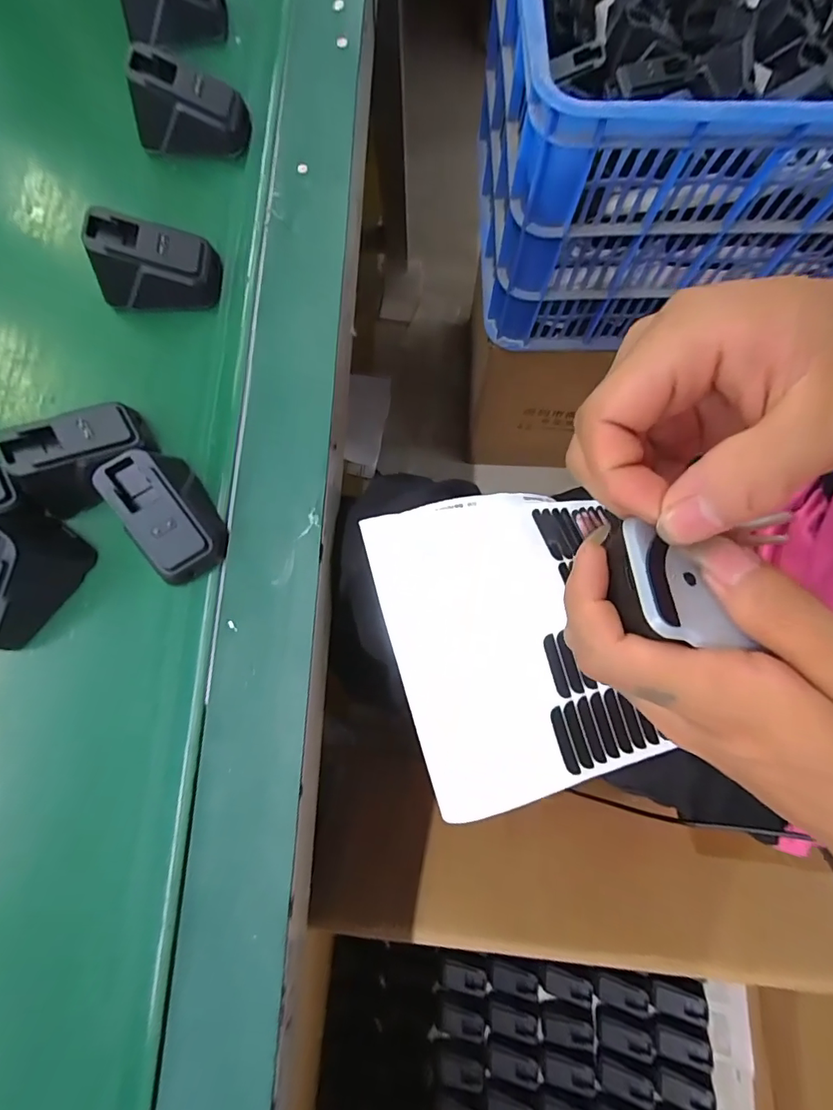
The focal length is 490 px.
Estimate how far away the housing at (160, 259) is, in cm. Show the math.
Opposite edges: (82, 240), (222, 278)
Real size ≈ 8.6 cm
Size in pixels = √((222 - 82)² + (278 - 240)²) = 145 px
Distance from the camera = focal length · real size / size in pixels = 490 · 8.6 / 145 = 29.1 cm
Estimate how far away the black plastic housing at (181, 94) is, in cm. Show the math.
Opposite edges: (131, 103), (244, 103)
Real size ≈ 7.3 cm
Size in pixels = 244 - 131 = 113 px
Distance from the camera = focal length · real size / size in pixels = 490 · 7.3 / 113 = 31.7 cm
